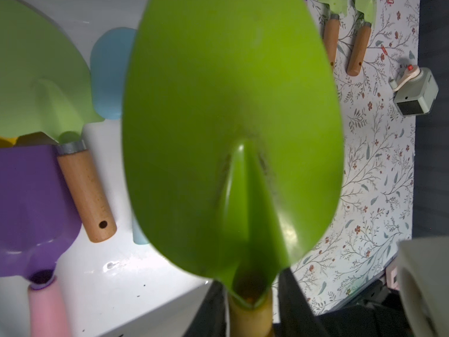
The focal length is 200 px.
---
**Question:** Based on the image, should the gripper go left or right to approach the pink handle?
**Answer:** Left.

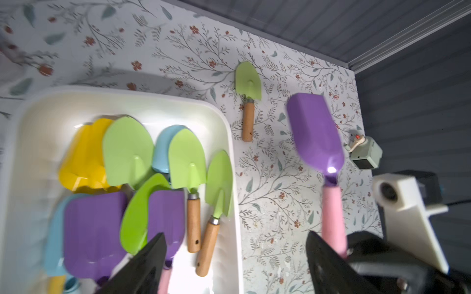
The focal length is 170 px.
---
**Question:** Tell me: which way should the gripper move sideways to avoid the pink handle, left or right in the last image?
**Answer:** Left.

